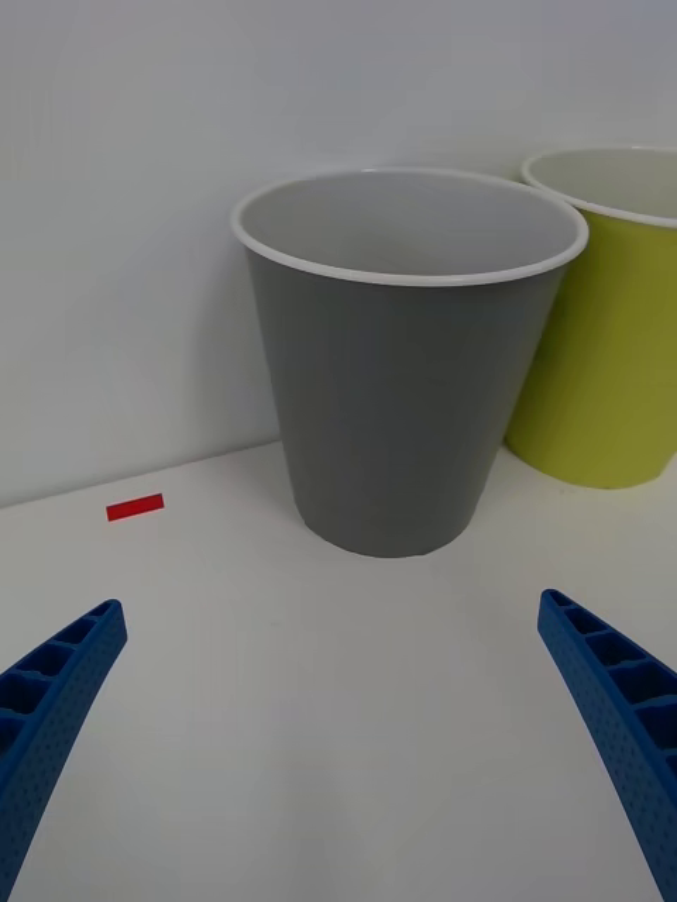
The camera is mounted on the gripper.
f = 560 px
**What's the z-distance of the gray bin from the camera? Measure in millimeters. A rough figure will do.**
283 mm

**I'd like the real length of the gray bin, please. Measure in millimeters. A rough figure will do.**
259 mm

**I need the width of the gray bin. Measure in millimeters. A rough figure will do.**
170 mm

